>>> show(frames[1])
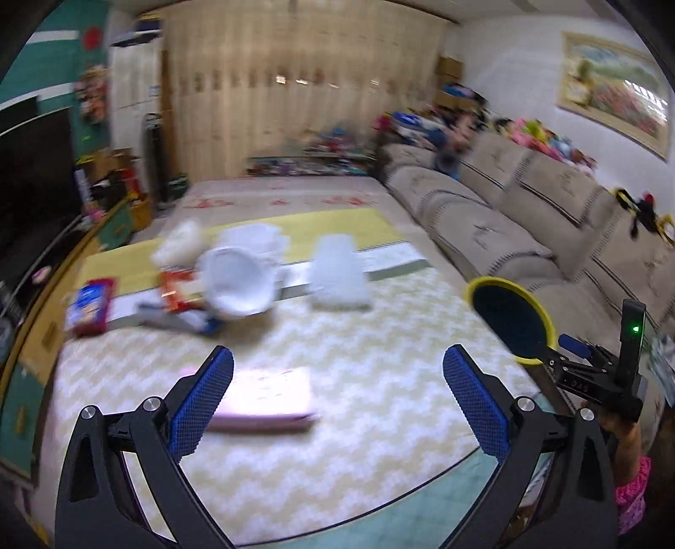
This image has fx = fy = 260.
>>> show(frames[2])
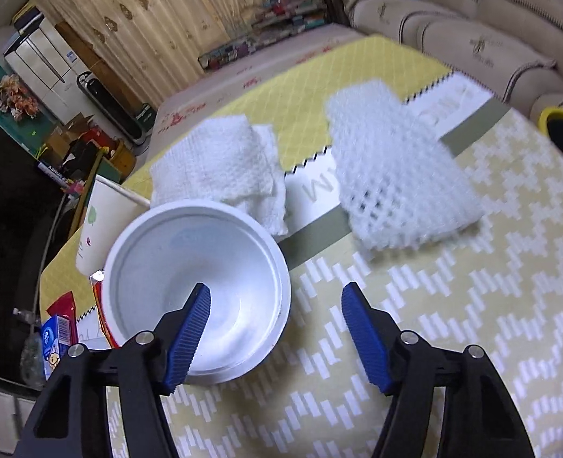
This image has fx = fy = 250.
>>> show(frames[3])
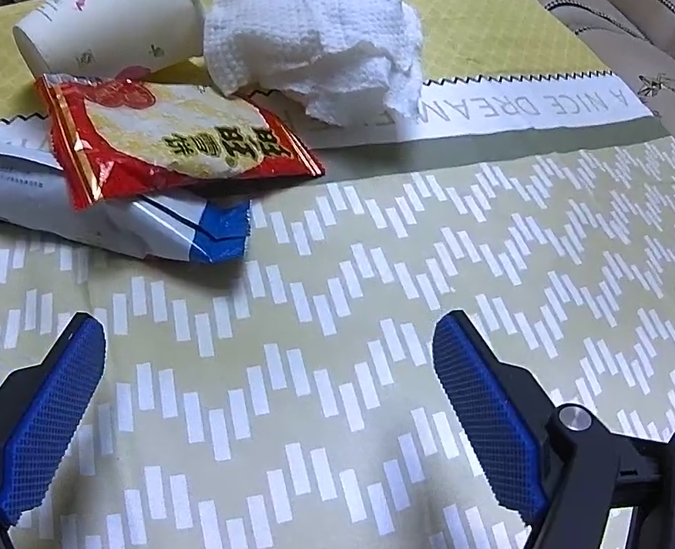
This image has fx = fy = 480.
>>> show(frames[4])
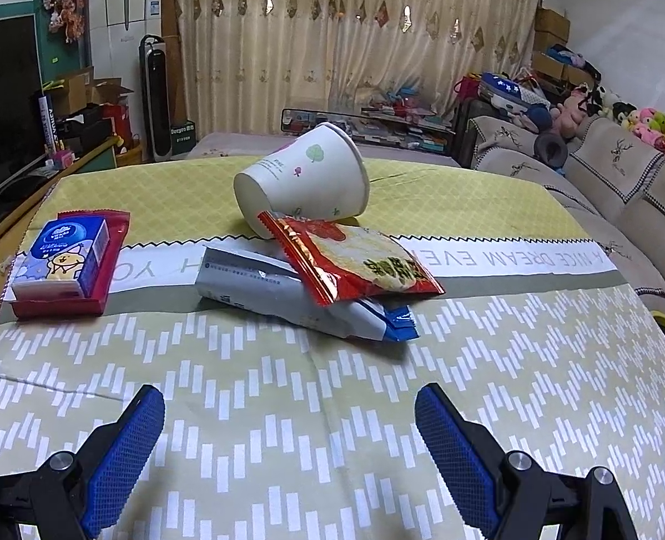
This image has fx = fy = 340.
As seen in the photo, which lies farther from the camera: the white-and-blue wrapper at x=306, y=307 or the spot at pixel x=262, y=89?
spot at pixel x=262, y=89

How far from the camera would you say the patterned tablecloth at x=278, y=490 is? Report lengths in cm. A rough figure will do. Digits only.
11

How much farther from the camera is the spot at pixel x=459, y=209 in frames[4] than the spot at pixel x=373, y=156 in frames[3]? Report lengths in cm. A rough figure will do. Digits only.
11

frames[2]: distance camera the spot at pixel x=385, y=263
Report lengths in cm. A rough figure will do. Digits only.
14

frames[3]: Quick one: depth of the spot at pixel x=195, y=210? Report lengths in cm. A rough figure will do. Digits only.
16

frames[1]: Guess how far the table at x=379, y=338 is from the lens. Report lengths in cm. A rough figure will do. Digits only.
31

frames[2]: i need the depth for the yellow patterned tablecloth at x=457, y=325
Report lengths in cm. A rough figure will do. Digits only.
11

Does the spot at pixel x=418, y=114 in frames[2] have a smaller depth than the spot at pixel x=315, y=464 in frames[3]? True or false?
False

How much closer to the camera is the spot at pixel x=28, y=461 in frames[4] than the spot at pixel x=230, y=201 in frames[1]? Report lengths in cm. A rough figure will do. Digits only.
173

